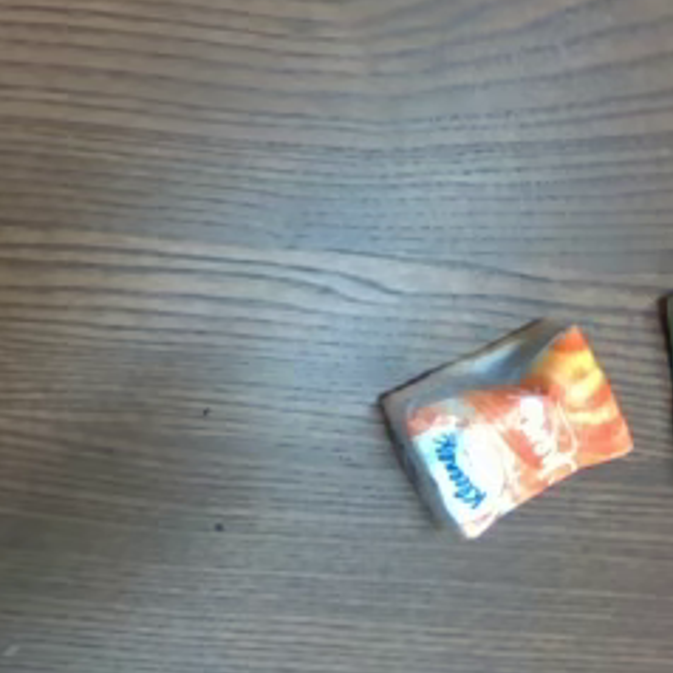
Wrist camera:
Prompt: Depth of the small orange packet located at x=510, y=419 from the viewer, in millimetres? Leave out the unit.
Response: 316

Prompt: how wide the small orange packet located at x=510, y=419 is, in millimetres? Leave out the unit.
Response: 76

